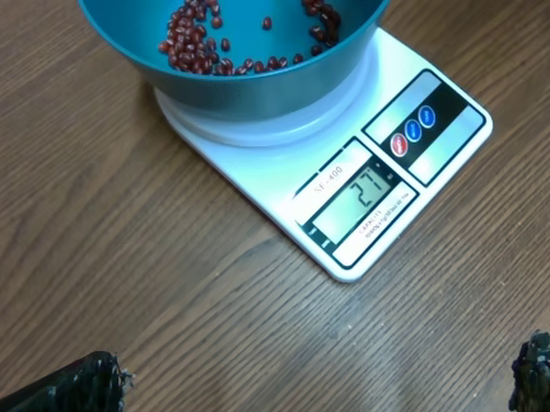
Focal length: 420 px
**Would you say the white scale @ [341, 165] is left or right of the gripper?**
Right, judging by the image.

**Would you say the blue bowl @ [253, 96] is left or right of the gripper?**
Left, judging by the image.

**How far to go forward till I'm level with the white scale? Measure in millimeters.**
I'd say 178 mm.

**How far forward until the jaws are level with the blue bowl? Measure in millimeters.**
About 139 mm along the axis.

